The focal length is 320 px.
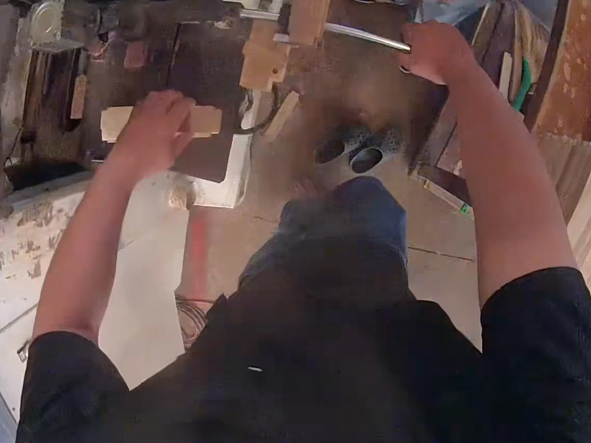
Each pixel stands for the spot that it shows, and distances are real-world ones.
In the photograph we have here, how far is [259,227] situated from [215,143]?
1.002 metres

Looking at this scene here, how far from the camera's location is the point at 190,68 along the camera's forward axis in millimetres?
472

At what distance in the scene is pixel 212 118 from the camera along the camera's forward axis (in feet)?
1.636

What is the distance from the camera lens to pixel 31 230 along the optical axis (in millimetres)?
409

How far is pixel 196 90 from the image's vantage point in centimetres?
48.3

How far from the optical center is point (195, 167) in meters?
0.509

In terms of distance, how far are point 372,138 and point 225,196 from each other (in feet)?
2.070

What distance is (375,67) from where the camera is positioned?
119.5 centimetres

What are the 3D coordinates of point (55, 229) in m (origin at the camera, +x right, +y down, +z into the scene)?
(-0.447, 0.021, 0.477)

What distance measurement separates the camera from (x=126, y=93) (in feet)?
1.618

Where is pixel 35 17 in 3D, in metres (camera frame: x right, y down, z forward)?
(-0.380, -0.303, 0.281)

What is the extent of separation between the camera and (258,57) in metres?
0.458

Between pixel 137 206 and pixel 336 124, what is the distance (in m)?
0.805

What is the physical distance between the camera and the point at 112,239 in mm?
382

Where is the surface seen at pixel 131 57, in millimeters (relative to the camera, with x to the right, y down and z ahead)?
(-296, -301, 472)
